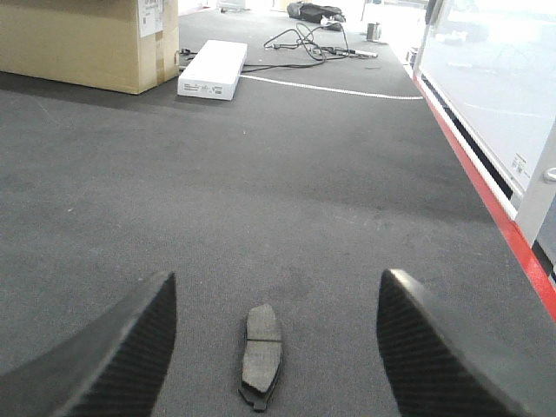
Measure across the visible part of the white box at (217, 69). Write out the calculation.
True size ≈ 14.4 cm
Endpoints: (187, 66), (240, 72)
Apparent size = √((240 - 187)² + (72 - 66)²) = 53 px
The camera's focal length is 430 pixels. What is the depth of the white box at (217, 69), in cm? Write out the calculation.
Distance from the camera = focal length · true size / apparent size = 430 · 14.4 / 53 = 116.8 cm
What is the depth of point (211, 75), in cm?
113.2
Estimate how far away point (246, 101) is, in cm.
111.9
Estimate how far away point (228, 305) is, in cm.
45.4
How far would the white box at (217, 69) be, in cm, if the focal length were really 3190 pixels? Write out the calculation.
Distance from the camera = focal length · true size / apparent size = 3190 · 14.4 / 53 = 866.7 cm
